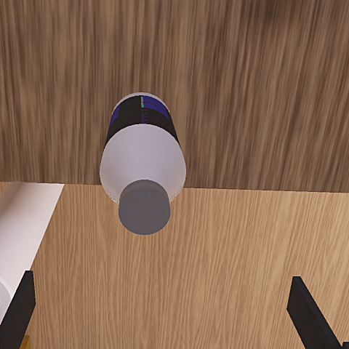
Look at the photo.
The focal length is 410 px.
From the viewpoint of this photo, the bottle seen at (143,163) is 25.5 cm away.
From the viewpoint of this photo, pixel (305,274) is 137.1 cm away.
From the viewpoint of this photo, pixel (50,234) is 123.6 cm away.
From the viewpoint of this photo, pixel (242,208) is 125.7 cm away.
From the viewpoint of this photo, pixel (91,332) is 139.4 cm away.
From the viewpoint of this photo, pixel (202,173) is 44.0 cm away.
